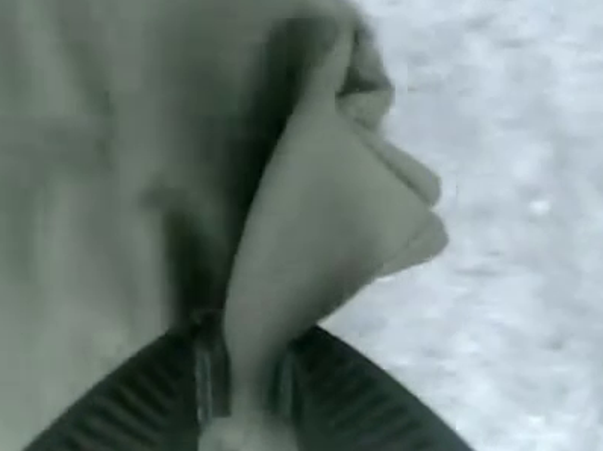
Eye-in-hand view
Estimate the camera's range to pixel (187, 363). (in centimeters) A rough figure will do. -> Around 12 cm.
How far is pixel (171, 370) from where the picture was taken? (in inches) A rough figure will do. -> Somewhere near 4 in.
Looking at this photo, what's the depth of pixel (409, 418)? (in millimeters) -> Its depth is about 101 mm.
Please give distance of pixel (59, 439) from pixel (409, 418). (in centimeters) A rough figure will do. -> approx 5 cm
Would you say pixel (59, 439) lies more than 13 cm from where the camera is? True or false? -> false
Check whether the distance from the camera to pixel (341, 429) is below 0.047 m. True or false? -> false
